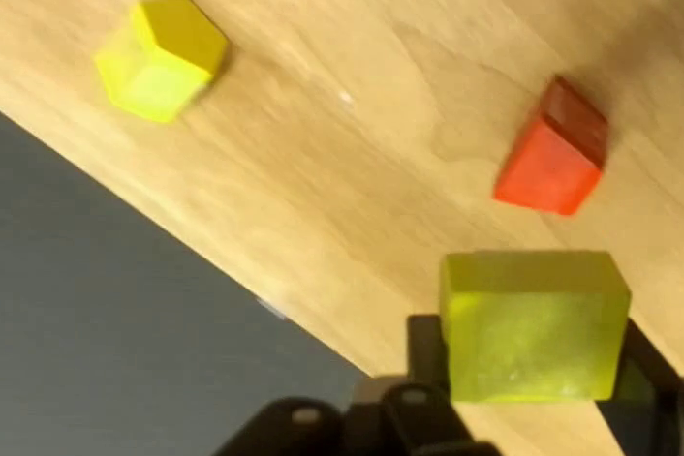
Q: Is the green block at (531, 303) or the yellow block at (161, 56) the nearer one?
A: The green block.
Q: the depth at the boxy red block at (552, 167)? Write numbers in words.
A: Eleven inches.
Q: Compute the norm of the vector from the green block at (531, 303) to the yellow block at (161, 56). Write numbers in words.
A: Eight inches.
